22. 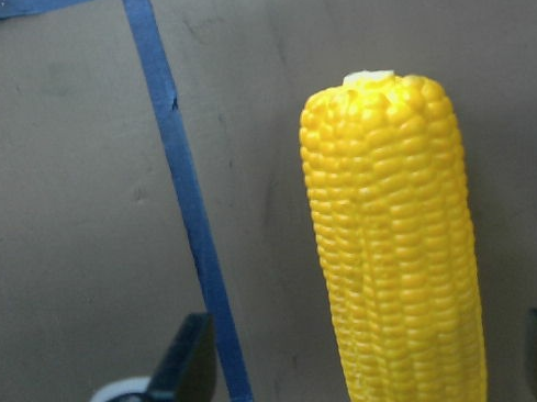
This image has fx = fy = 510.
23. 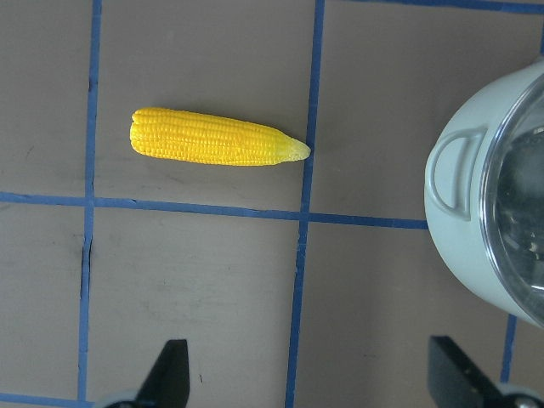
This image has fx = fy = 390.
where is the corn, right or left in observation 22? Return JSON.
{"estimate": "right"}
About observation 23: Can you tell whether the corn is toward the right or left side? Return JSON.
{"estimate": "left"}
